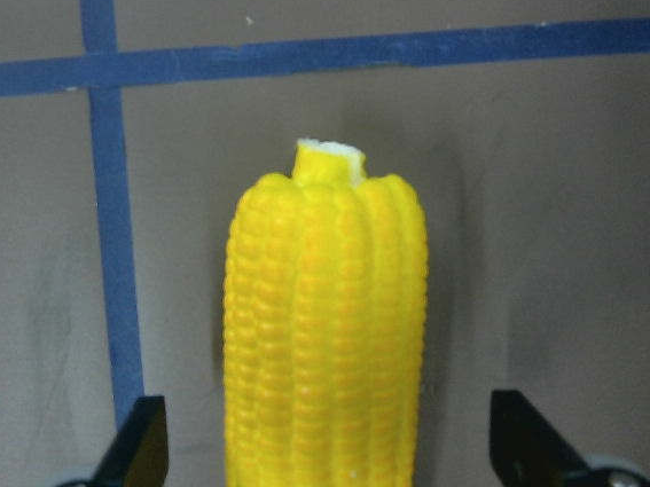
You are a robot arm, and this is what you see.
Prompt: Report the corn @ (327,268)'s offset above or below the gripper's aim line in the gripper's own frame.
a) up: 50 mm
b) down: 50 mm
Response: a

